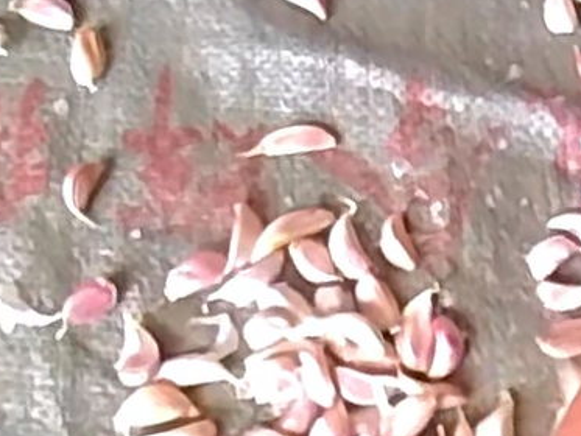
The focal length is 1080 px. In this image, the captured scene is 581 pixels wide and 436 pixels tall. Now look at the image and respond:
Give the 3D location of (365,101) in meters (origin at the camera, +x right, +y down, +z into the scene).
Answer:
(0.028, -0.044, 0.404)

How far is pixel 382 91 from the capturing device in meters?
0.40

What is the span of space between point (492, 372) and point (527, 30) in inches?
5.54

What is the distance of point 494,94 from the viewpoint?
1.321ft

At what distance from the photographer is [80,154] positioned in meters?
0.40

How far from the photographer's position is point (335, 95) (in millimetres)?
404

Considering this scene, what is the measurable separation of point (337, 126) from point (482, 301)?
84 mm

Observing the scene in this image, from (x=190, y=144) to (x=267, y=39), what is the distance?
5.0 centimetres

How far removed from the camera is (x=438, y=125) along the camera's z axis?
40.2 cm

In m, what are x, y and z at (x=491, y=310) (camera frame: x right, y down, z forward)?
(0.069, 0.032, 0.375)

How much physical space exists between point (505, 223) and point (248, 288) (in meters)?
0.10

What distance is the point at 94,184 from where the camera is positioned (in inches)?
15.14

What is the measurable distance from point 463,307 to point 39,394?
14.6 centimetres

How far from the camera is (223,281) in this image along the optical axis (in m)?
0.37

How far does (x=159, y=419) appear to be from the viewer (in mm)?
356

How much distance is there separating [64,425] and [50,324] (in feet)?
0.11

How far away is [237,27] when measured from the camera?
0.41 metres

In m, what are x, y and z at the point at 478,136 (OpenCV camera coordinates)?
(0.071, -0.031, 0.403)
